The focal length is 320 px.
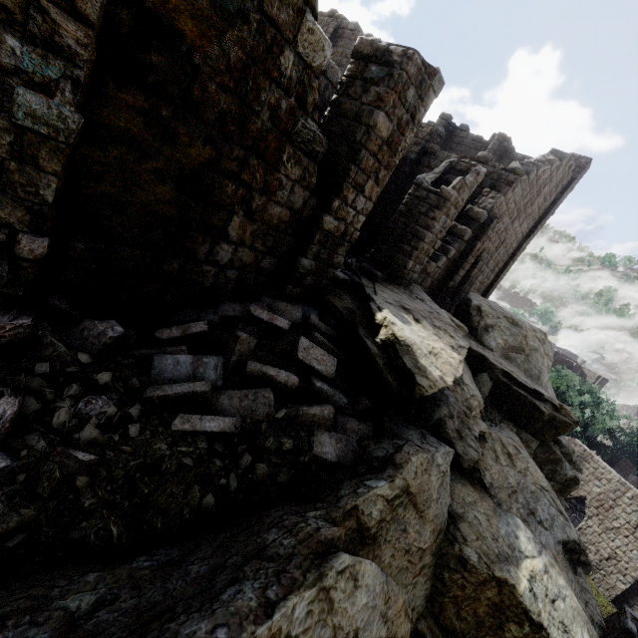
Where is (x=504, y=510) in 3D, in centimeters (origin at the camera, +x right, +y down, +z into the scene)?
(388, 400, 666)

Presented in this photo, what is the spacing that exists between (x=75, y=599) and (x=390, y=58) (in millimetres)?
8155

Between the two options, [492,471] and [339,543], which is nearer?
[339,543]

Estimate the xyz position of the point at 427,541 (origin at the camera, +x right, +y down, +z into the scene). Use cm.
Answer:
(172, 354, 506)

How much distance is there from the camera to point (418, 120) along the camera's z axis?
21.2 feet

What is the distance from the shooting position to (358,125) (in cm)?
594

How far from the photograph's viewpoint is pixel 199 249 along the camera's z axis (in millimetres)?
5172

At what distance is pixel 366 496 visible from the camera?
4.14m

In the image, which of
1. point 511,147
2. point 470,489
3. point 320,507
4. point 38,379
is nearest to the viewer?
point 38,379

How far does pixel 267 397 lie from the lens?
470 cm

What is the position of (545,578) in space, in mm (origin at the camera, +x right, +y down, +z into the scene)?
(3930, 4500, 5527)

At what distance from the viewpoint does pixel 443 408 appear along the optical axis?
789 cm

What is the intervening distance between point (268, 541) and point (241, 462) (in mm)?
1035

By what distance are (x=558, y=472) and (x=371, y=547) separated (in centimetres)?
1394

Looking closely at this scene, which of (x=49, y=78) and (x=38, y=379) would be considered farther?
(x=38, y=379)

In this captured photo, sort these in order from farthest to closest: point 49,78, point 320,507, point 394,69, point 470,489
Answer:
point 470,489
point 394,69
point 320,507
point 49,78

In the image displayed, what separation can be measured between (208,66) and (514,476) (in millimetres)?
9472

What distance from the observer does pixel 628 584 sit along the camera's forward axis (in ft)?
65.9

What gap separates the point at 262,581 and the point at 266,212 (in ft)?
16.6

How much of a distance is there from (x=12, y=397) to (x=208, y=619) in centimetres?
261

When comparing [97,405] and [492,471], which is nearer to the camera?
[97,405]

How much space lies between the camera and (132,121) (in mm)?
3576

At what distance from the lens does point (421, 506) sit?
4.98 metres
